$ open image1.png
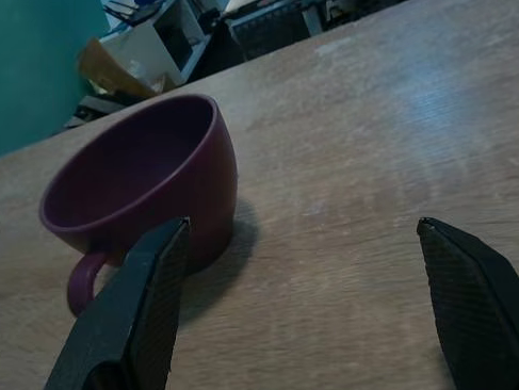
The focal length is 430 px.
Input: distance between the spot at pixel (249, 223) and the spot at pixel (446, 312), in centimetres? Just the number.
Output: 14.2
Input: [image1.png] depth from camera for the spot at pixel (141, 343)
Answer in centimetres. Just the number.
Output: 7.3
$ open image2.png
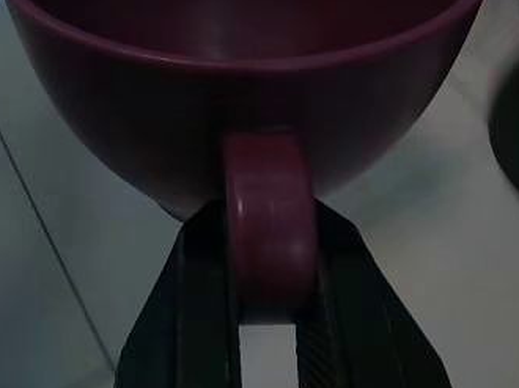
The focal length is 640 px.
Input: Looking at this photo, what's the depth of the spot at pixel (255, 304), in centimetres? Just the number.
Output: 8.4
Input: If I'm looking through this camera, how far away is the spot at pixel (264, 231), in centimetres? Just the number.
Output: 8.2
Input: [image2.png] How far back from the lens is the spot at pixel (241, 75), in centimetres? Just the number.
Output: 8.6
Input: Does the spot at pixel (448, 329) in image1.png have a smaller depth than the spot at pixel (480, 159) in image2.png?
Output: Yes.
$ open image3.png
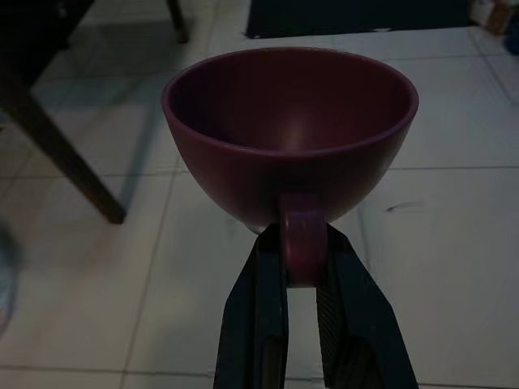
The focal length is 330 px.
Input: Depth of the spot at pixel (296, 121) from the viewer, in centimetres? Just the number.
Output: 17.1
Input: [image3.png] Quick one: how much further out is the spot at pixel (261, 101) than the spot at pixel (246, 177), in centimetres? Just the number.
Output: 7.2
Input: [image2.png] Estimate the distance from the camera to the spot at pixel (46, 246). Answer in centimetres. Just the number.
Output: 78.4
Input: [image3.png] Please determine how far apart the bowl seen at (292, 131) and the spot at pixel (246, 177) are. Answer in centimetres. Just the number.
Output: 8.3
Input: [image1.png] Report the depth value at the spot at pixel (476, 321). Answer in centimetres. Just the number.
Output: 7.9
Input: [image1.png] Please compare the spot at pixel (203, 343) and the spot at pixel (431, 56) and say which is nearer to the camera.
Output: spot at pixel (203, 343)
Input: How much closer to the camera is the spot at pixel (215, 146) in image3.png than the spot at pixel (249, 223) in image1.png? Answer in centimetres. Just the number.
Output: 13.5
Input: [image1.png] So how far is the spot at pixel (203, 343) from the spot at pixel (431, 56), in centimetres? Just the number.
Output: 23.0
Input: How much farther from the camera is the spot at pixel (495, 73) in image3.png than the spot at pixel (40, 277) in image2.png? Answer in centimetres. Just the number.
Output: 35.8
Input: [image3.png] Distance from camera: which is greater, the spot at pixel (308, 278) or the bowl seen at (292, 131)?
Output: bowl seen at (292, 131)
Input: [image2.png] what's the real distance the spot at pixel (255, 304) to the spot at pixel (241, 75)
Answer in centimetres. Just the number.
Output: 3.0
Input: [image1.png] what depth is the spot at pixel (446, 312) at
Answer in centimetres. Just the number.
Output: 9.4
